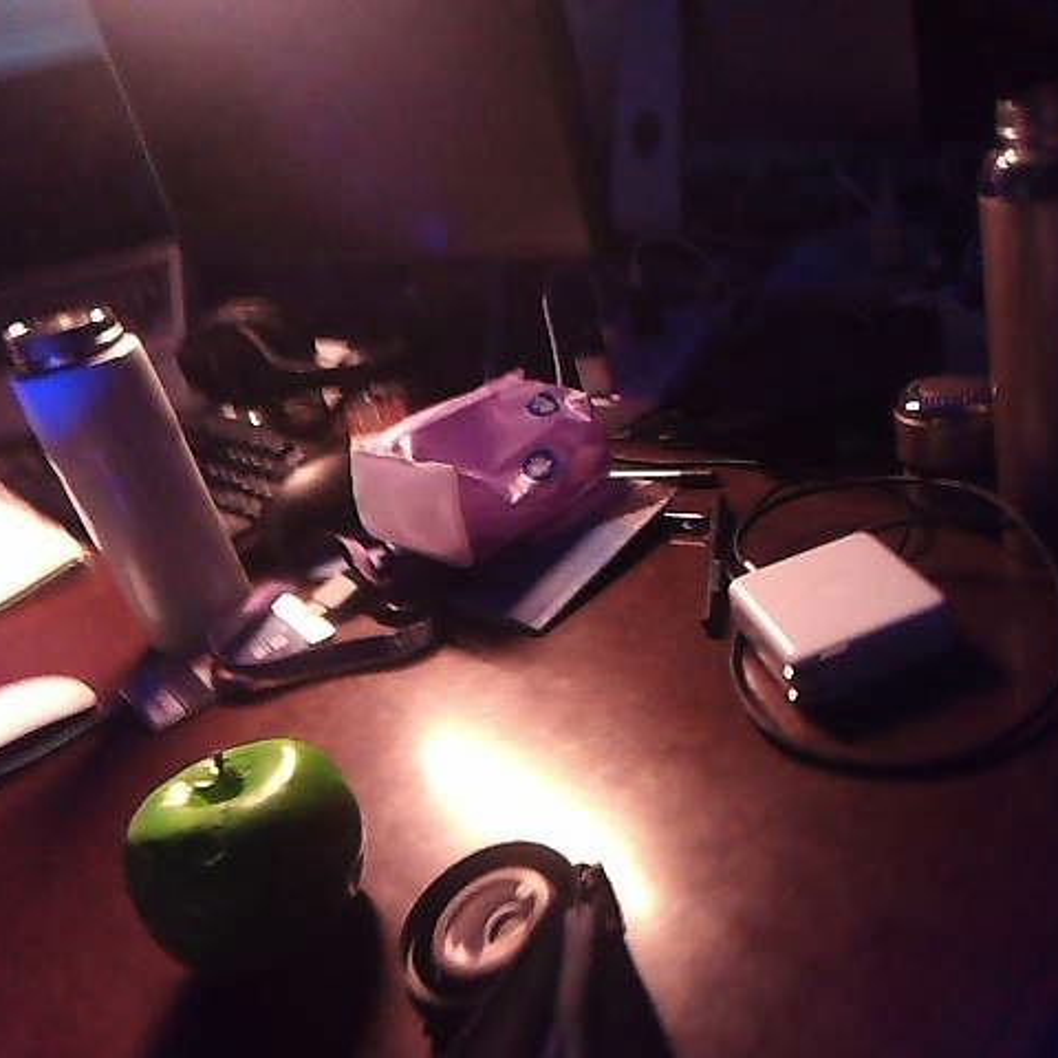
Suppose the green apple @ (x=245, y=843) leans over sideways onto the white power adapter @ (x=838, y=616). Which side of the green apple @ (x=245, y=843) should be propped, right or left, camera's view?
right

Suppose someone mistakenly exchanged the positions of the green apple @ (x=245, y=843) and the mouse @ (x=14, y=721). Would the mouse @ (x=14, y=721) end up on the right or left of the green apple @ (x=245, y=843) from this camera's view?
right

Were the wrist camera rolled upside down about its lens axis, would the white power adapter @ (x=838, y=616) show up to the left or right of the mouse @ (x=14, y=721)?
left

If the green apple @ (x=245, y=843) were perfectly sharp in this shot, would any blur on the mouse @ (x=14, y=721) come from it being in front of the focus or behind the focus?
behind the focus

